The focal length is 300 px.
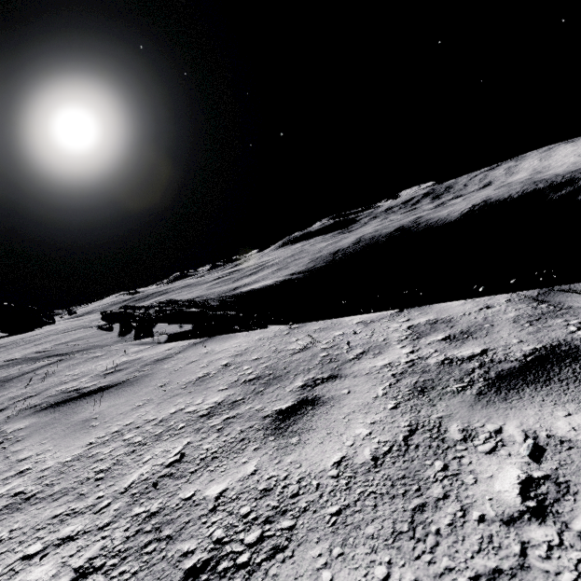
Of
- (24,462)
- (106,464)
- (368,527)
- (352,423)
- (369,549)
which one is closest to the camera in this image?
(369,549)

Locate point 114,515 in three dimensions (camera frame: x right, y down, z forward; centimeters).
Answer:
(-73, 94, 124)

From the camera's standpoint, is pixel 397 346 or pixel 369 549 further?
pixel 397 346

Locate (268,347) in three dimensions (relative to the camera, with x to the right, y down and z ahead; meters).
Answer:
(-0.25, 0.64, 3.28)

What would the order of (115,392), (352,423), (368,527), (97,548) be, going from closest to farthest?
(368,527) < (97,548) < (352,423) < (115,392)

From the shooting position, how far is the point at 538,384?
1.34 m

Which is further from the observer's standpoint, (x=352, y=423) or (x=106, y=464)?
(x=106, y=464)

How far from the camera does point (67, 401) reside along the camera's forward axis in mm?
3247

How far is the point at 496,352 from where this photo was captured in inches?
70.0

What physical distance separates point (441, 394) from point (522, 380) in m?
0.37

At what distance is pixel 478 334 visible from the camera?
2.15 meters

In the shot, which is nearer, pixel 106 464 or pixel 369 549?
pixel 369 549

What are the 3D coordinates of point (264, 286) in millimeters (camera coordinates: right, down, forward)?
(-5589, -524, 63878)

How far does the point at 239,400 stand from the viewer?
2133 mm

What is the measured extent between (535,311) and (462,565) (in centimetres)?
226

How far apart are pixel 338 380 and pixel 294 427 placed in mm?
567

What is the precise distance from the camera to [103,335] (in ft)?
43.3

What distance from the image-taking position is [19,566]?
3.59 ft

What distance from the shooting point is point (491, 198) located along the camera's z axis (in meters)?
77.9

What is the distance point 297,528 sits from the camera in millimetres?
932

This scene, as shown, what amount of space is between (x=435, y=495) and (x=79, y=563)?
1.23 metres

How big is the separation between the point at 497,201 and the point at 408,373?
8969 centimetres

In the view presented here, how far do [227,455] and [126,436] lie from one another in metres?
1.01
